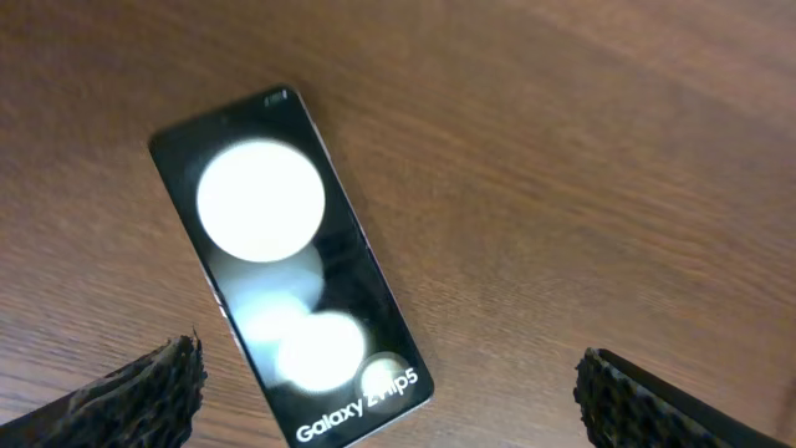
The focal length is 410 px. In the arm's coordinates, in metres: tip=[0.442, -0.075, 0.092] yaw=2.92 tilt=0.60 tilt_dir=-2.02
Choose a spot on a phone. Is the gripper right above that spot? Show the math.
Phone: pixel (307, 305)
Going straight down, the gripper lands at: (364, 323)
Gap right in the image ~ -0.026 m
Gap up in the image ~ 0.008 m
Image right, in the arm's axes = (cos(yaw), sin(yaw)) = (cos(2.92), sin(2.92)) = (-0.976, 0.220)
Image up, in the arm's axes = (-sin(yaw), cos(yaw)) = (-0.220, -0.976)
Move = gap right * image right + gap up * image up = -0.026 * (-0.976, 0.220) + 0.008 * (-0.220, -0.976) = (0.024, -0.014) m
New position = tip + move = (0.442, -0.075) + (0.024, -0.014) = (0.466, -0.089) m
Length of the move = sqrt(0.024**2 + (-0.014)**2) = 0.028 m
Lined up (within 0.02 m)? 0.028 >= 0.02, so no
